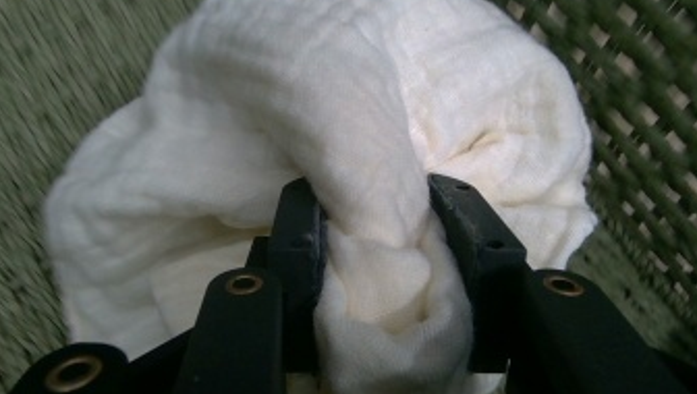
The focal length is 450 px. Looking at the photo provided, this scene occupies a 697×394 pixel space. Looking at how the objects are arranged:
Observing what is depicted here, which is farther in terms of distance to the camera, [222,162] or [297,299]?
[222,162]

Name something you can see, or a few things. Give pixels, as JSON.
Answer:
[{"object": "crumpled white cloth", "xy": [353, 131]}]

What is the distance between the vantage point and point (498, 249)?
75 millimetres

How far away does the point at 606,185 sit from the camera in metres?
0.184

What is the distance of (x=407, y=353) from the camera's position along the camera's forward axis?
7.3cm

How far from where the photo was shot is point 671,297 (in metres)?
0.178

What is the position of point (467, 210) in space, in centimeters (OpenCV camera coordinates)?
(2.3, 0.3, 8.8)

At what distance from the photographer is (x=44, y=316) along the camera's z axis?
0.437 feet

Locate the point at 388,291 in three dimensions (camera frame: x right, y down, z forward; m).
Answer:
(0.007, 0.017, 0.080)

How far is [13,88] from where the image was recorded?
0.496 feet

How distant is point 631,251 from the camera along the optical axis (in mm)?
180

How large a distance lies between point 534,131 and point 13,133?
0.169 meters

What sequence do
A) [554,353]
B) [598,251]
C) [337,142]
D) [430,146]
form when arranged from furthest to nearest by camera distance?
[598,251] > [430,146] > [337,142] > [554,353]

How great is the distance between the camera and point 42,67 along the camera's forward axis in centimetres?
15.4

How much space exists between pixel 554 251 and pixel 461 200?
0.119 feet

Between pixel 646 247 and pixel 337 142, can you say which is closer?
pixel 337 142

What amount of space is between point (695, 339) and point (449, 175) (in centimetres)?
13.7
